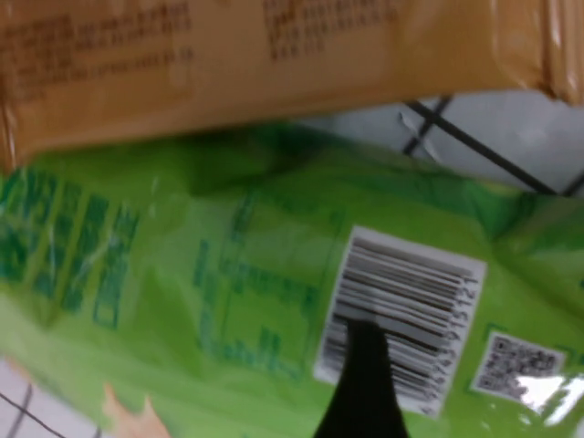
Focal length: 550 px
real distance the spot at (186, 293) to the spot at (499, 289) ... 6.9cm
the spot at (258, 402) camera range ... 13.4cm
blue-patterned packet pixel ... blue-patterned packet not visible
